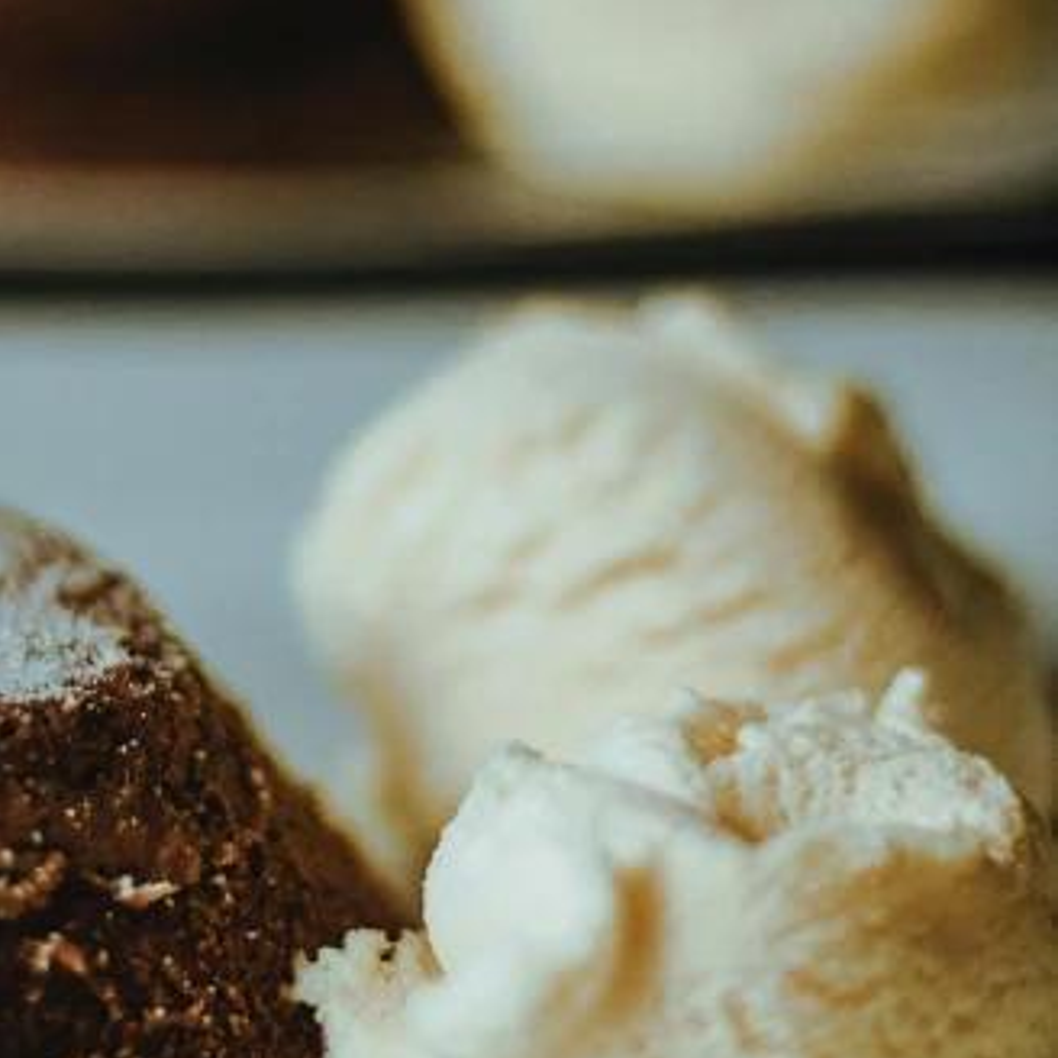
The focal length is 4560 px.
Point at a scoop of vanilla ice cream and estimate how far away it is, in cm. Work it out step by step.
Pixel: (637, 556)
Opposite edges: (301, 549), (1017, 601)
Span in pixels = sqrt((1017 - 301)^2 + (601 - 549)^2) = 718 px
Actual span: about 4.7 cm
Depth = focal length * actual span / span in pixels = 4560 * 4.7 / 718 = 29.8 cm
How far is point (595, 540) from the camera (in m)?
0.299
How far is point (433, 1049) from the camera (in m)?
0.274
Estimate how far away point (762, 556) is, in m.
0.296
